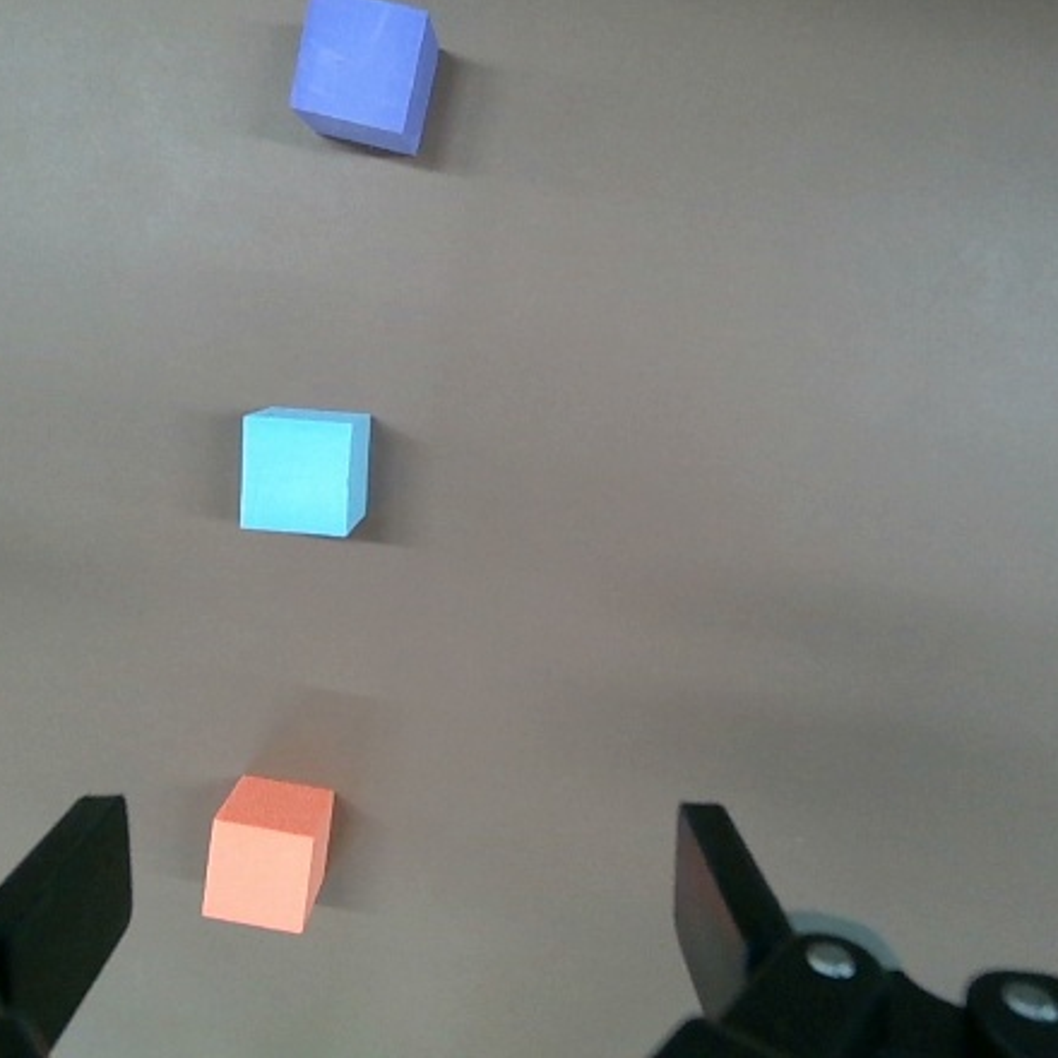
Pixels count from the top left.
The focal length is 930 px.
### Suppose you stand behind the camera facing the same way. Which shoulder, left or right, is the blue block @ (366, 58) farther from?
Right

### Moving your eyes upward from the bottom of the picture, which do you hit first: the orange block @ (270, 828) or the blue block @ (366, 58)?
The orange block

